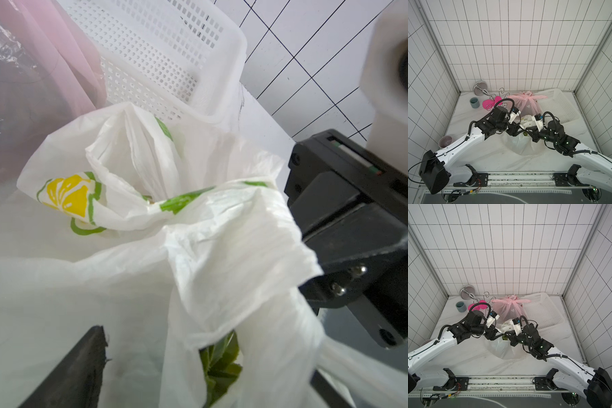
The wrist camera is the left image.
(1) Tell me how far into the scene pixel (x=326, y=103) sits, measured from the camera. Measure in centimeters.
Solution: 57.8 centimeters
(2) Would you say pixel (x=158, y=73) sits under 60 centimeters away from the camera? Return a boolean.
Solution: true
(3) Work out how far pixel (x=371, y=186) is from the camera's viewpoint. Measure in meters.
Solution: 0.119 meters
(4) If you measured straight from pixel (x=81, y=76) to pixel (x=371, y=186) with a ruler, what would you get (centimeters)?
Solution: 26.0 centimeters
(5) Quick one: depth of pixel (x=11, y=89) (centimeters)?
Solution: 18.6 centimeters
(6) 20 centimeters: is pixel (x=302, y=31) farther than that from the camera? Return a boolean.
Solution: true
